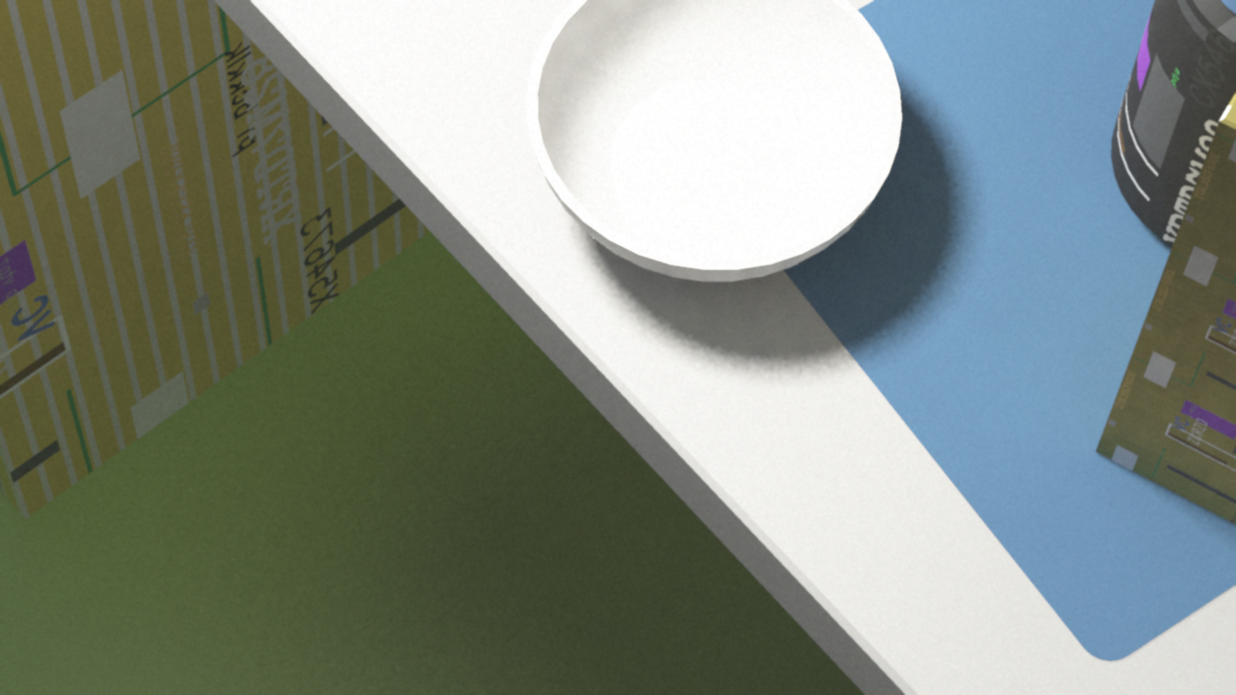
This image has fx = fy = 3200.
If you measured straight from point column 1025, row 589 to the bowl near column 714, row 128 with a ruler, what would you get (cm)? No need to be exact. Answer in JSON.
Answer:
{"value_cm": 17}
nearer the camera? the bowl near column 714, row 128 or point column 227, row 456
Answer in JSON.
Answer:
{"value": "bowl near column 714, row 128"}
Compared with point column 277, row 55, is point column 1235, row 11 farther from the camera? Answer in JSON.
Answer:
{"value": false}
need distance point column 615, row 128 to point column 227, row 456
(Unit: cm) No need to be exact. Answer in JSON.
Answer:
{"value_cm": 99}
If I'm looking through this camera, how far away is point column 615, row 128 (cm)? No need to be exact. Answer in JSON.
Answer:
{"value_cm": 96}
Is point column 868, row 89 nearer than 50 cm to the camera or not? Answer in JSON.
Answer:
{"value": false}
